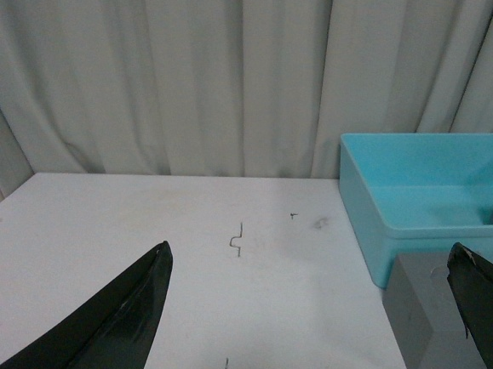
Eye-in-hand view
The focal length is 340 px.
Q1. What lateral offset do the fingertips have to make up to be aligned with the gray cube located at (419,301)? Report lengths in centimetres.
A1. 12.1 cm right

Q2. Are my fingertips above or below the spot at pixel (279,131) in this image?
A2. below

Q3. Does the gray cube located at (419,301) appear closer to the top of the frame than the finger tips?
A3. no

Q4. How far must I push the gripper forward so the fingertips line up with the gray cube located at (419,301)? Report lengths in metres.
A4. 0.124 m

